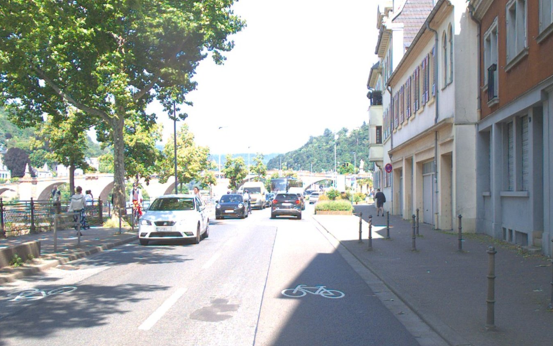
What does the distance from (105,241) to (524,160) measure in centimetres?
1204

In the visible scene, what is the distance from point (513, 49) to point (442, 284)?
32.1 ft

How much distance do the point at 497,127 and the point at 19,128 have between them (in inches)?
823

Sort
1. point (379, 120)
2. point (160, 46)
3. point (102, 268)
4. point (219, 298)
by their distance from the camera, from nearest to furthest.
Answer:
point (219, 298), point (102, 268), point (160, 46), point (379, 120)

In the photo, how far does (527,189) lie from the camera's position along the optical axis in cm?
1617

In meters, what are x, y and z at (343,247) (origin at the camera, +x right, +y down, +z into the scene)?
(1.85, 1.96, 18.16)

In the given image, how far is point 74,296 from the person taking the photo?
32.1ft

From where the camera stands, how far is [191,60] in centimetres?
3014

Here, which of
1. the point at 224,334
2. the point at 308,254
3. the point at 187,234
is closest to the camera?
the point at 224,334

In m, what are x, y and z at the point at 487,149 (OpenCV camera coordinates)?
(7.14, -0.75, 22.07)

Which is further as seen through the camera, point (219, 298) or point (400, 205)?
point (400, 205)

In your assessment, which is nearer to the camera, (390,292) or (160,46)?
(390,292)

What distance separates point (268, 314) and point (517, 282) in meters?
4.46

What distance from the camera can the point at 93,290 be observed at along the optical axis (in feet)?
33.9

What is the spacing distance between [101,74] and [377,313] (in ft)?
67.1

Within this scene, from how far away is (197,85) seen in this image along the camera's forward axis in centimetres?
3264

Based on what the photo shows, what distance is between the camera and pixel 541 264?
12.2m

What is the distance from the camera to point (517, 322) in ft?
24.0

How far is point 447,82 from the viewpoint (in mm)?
24222

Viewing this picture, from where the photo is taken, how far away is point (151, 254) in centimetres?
1604

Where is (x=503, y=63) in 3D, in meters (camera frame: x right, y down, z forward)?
(6.49, -3.00, 18.75)

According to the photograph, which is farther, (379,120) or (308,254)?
(379,120)

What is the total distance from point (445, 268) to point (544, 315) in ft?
15.7
